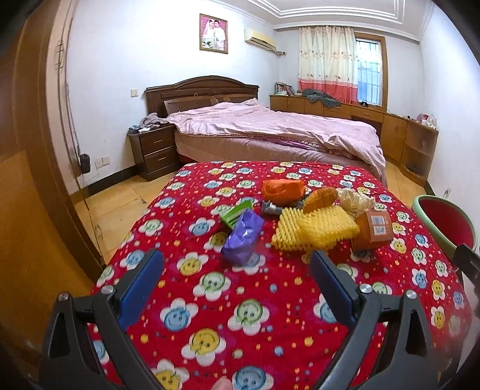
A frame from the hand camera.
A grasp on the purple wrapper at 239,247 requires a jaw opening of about 3.4 cm.
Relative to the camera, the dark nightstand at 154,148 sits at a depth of 168.0 cm.
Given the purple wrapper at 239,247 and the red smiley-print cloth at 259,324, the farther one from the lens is the purple wrapper.
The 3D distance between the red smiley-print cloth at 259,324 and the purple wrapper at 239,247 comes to 9.6 cm.
